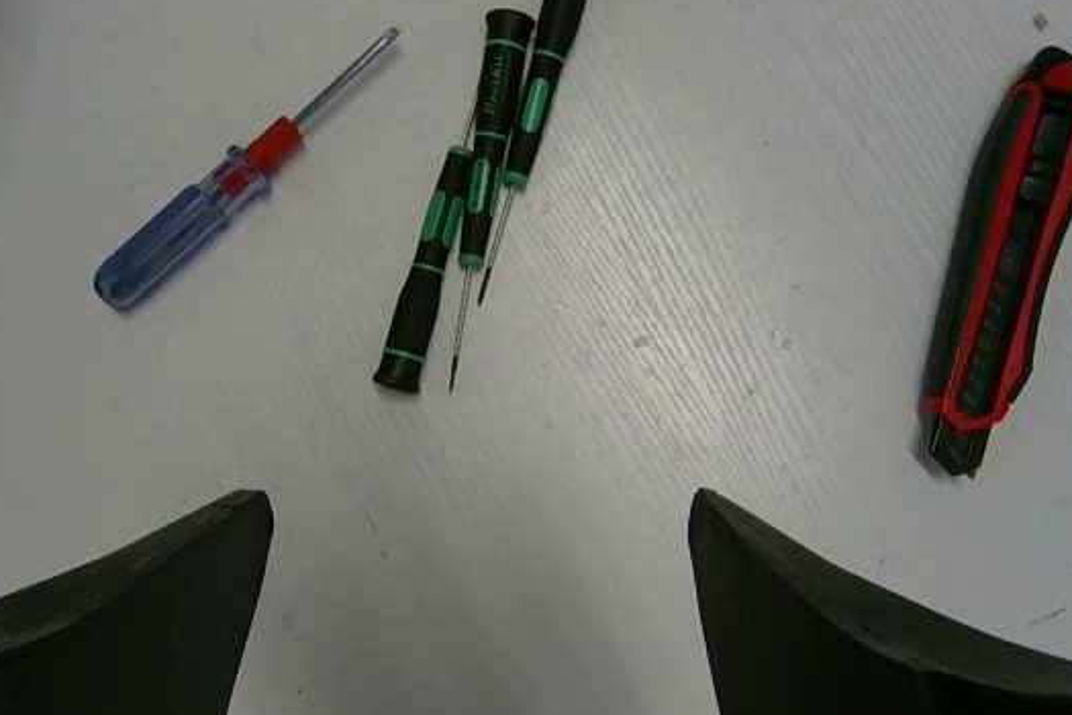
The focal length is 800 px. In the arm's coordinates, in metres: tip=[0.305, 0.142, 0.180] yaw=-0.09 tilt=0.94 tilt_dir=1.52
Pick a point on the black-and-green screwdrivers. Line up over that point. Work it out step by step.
Black-and-green screwdrivers: at (470, 209)
Where the gripper would land: (518, 488)
Gap right in the image ≈ -0.019 m
Gap up in the image ≈ 0.108 m
Image right, in the arm's axes = (cos(yaw), sin(yaw)) = (cos(-0.09), sin(-0.09)) = (0.996, -0.090)
Image up, in the arm's axes = (-sin(yaw), cos(yaw)) = (0.090, 0.996)
Move = gap right × image right + gap up × image up = -0.019 × (0.996, -0.090) + 0.108 × (0.090, 0.996) = (-0.009, 0.109) m
Target = tip + move = (0.305, 0.142) + (-0.009, 0.109) = (0.296, 0.251) m
Distance to move = √((-0.009)² + 0.109²) = 0.109 m
Lined up already (within 0.02 m)? 0.109 ≥ 0.02, so no
